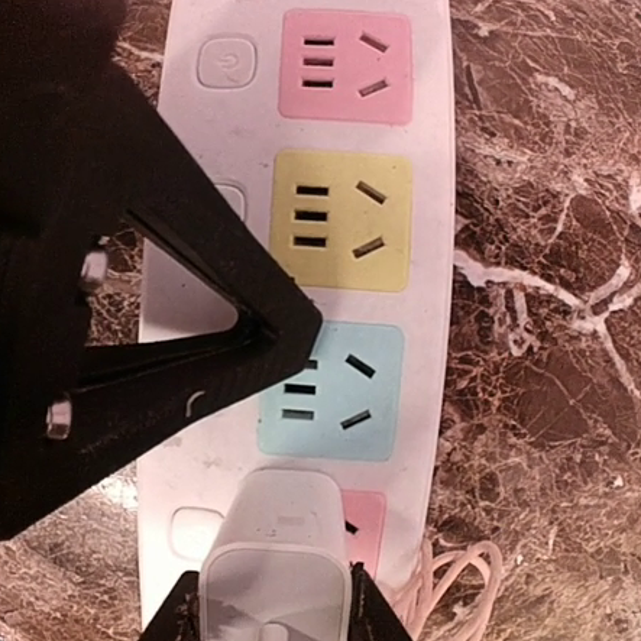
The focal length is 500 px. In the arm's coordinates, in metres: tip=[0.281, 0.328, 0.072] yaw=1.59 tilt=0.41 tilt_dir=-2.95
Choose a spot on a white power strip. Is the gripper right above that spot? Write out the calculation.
White power strip: pixel (308, 99)
Spot straight below the gripper: (273, 591)
Offset right in the picture ≈ 0.008 m
Offset up in the picture ≈ 0.111 m
Picture right, in the arm's axes = (cos(yaw), sin(yaw)) = (cos(1.59), sin(1.59)) = (-0.019, 1.000)
Picture up, in the arm's axes = (-sin(yaw), cos(yaw)) = (-1.000, -0.019)
Move = offset right × picture right + offset up × picture up = 0.008 × (-0.019, 1.000) + 0.111 × (-1.000, -0.019) = (-0.111, 0.006) m
Target = tip + move = (0.281, 0.328) + (-0.111, 0.006) = (0.170, 0.334) m
Length of the move = √((-0.111)² + 0.006²) = 0.111 m
Lined up (within 0.02 m)? 0.111 ≥ 0.02, so no
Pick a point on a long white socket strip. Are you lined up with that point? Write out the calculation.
Long white socket strip: pixel (235, 129)
Spot straight below the gripper: (273, 591)
Offset right in the picture ≈ -0.011 m
Offset up in the picture ≈ 0.103 m
Picture right, in the arm's axes = (cos(yaw), sin(yaw)) = (cos(1.59), sin(1.59)) = (-0.019, 1.000)
Picture up, in the arm's axes = (-sin(yaw), cos(yaw)) = (-1.000, -0.019)
Move = offset right × picture right + offset up × picture up = -0.011 × (-0.019, 1.000) + 0.103 × (-1.000, -0.019) = (-0.103, -0.013) m
Target = tip + move = (0.281, 0.328) + (-0.103, -0.013) = (0.178, 0.315) m
Length of the move = √((-0.103)² + (-0.013)²) = 0.104 m
Lined up (within 0.02 m)? 0.104 ≥ 0.02, so no
